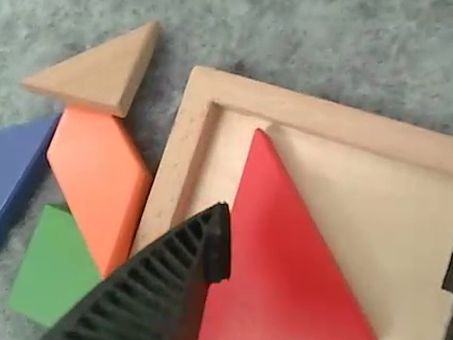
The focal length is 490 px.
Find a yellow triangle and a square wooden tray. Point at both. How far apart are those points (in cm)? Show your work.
Yellow triangle: pixel (99, 79), depth ≈ 17.3 cm
Square wooden tray: pixel (392, 189), depth ≈ 15.6 cm
Gap in the image plane ≈ 10.5 cm
Depth gap = 17.3 - 15.6 = 1.7 cm
Distance = √(gap in the image plane² + depth gap²) = √(10.5² + 1.7²) = 10.6 cm
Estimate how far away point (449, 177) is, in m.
0.151
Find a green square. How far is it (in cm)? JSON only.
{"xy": [58, 272], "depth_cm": 18.1}
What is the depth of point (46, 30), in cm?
21.2
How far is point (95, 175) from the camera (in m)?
0.171
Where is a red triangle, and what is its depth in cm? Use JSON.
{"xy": [284, 324], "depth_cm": 15.7}
